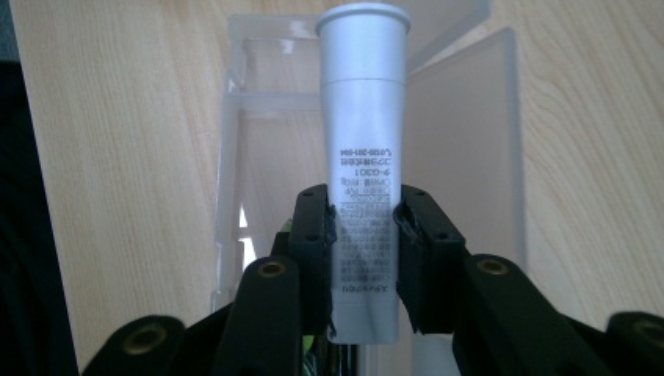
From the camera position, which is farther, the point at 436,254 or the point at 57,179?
the point at 57,179

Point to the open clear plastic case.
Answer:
(462,149)

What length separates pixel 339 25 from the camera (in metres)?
0.083

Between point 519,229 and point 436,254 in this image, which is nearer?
point 436,254

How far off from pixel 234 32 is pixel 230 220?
0.348 feet

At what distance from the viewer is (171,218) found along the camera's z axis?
17.9 cm

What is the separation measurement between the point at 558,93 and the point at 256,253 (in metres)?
0.186

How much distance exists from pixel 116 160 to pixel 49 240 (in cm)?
7.6

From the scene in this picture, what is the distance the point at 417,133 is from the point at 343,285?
120 millimetres

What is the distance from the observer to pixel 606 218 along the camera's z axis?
17.8 cm

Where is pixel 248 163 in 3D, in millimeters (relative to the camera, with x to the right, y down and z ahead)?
(-45, -13, 183)

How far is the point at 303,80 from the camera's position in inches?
7.40

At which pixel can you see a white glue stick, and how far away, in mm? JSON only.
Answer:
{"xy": [364, 165], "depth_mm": 86}

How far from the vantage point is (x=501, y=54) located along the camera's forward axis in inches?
7.45

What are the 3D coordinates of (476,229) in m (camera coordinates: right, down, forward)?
(0.076, 0.022, 0.178)

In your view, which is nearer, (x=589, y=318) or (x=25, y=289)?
(x=589, y=318)

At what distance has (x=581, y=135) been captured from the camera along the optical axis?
18.4 cm

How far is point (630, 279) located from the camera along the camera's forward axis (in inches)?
6.88

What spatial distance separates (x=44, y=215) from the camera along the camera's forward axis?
214 mm
